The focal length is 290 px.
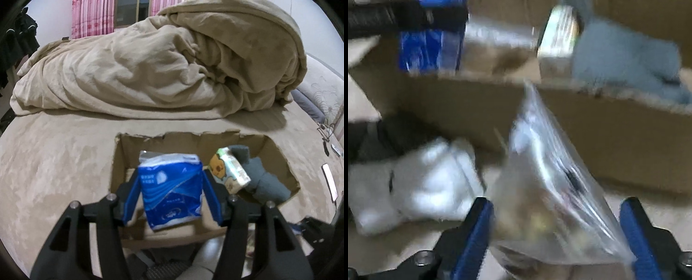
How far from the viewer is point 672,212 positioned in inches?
5.17

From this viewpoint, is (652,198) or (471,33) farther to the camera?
(471,33)

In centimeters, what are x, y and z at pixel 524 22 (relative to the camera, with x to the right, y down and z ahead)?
(0.2, -10.2, 23.7)

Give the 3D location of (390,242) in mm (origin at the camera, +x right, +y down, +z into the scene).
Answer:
(-90, 70, 174)

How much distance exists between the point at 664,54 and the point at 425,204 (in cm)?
17.2

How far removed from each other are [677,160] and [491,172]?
0.373ft

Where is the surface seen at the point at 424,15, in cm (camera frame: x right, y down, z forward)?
(-6.0, -7.4, 15.6)

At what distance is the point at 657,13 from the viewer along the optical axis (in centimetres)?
17.3

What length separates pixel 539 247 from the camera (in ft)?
0.34

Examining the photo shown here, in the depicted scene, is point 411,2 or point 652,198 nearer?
point 411,2

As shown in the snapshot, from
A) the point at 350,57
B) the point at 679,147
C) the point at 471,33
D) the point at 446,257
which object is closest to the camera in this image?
the point at 446,257

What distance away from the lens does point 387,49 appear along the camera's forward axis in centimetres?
22.8

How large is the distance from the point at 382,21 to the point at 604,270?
0.16 m

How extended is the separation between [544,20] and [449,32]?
0.284ft

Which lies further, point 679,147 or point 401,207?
point 401,207

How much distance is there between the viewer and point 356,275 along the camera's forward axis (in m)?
0.07

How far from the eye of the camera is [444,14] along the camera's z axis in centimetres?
16.8

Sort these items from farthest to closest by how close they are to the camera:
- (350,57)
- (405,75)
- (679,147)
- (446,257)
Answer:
(350,57) → (405,75) → (679,147) → (446,257)

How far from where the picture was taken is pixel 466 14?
181mm

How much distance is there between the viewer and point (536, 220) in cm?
10.4

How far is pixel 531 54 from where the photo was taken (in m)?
0.25

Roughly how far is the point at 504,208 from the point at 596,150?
0.05 metres

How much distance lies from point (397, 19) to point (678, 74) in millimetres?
164
